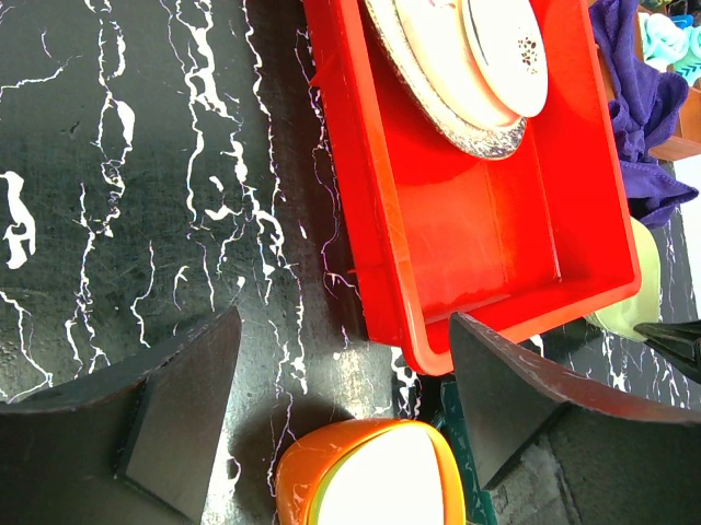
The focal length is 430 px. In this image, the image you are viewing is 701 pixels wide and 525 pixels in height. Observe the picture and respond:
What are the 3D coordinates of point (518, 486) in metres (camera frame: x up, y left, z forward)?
(-0.046, -0.034, 0.088)

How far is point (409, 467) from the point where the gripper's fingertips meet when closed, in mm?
155

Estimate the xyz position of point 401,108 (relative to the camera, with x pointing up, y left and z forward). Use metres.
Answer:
(0.137, -0.043, 0.370)

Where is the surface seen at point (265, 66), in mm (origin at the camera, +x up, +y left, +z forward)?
(148, 64, 313)

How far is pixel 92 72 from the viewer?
253mm

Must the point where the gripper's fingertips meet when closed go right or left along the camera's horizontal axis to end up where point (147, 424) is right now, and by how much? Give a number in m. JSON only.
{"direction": "left", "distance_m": 0.037}

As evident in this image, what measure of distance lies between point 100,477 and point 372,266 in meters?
0.240

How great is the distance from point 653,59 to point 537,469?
0.662 m

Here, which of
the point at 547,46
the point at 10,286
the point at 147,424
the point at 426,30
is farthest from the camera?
the point at 547,46

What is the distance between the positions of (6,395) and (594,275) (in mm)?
480

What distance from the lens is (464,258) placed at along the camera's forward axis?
39.3cm

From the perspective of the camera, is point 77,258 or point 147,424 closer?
point 147,424

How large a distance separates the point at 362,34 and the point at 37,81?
0.189 metres

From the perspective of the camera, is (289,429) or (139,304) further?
(289,429)

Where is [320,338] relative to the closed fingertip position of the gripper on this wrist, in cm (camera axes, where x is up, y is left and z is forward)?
(-3.4, 2.1, 16.4)

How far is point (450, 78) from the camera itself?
33.7cm

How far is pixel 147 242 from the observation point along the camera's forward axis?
0.852ft

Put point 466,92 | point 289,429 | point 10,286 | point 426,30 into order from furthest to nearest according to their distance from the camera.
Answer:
point 466,92
point 426,30
point 289,429
point 10,286

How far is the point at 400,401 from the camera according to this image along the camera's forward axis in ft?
1.131

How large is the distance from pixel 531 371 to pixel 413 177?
297mm

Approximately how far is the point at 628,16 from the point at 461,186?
0.933 feet

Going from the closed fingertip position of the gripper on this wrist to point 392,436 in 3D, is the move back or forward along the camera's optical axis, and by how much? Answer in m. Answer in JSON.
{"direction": "forward", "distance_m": 0.101}

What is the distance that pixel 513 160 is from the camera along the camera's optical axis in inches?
17.46

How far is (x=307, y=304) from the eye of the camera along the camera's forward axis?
1.019 ft

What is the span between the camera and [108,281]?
0.247 meters

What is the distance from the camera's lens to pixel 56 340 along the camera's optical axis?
231mm
